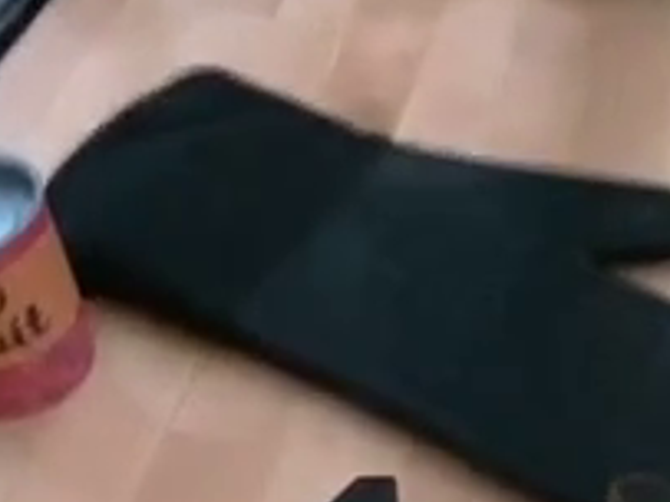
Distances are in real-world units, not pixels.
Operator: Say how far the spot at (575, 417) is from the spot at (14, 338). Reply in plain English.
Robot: The real-world distance between the spot at (575, 417) and the spot at (14, 338) is approximately 209 mm.
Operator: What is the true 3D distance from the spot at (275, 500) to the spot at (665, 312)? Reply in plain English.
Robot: A straight line from the spot at (275, 500) to the spot at (665, 312) would be 172 mm long.
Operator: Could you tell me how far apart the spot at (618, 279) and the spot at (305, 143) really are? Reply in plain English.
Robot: A string stretched from the spot at (618, 279) to the spot at (305, 143) would measure 163 mm.
